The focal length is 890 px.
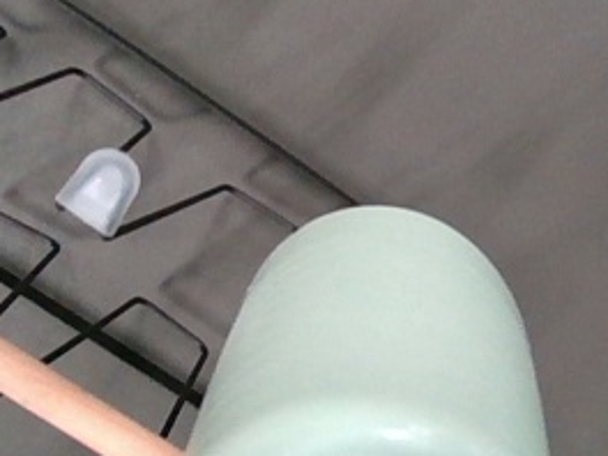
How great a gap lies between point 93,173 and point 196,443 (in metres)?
0.165

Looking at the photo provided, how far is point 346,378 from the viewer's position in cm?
12.8

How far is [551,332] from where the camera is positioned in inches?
17.75

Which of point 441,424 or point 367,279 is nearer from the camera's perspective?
point 441,424

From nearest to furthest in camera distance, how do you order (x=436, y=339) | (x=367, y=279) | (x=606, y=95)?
(x=436, y=339) < (x=367, y=279) < (x=606, y=95)

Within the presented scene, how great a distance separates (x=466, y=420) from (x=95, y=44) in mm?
347

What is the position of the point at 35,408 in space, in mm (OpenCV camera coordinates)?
(-79, 54, 278)

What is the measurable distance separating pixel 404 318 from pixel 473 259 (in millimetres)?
43

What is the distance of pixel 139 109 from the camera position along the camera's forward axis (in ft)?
1.425

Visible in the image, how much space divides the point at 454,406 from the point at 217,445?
3.4cm

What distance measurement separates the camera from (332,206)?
1.444ft

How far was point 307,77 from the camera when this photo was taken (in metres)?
0.426

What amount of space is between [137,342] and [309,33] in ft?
0.577

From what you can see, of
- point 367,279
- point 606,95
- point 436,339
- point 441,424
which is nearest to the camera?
point 441,424

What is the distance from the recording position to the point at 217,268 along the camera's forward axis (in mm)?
452

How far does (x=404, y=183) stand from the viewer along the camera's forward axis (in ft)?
1.430

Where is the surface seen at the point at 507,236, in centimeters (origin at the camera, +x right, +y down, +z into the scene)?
(10.3, 0.4, 43.9)

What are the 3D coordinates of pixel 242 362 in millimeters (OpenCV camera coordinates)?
(-10, 22, 151)

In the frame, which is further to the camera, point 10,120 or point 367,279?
point 10,120

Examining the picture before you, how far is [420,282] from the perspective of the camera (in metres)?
0.163

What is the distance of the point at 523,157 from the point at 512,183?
0.014 meters

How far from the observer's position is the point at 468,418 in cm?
12.2

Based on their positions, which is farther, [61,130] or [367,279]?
[61,130]
